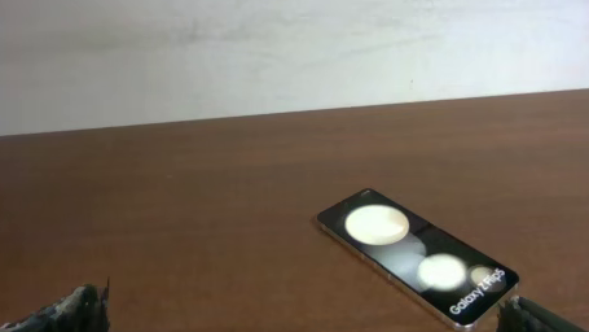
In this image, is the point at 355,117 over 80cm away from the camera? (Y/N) N
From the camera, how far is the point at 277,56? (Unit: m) 0.591
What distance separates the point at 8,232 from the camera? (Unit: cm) 44.3
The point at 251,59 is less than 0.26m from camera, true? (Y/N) N
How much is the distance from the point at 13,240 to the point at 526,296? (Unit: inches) 18.5
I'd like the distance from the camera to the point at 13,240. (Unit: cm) 43.0
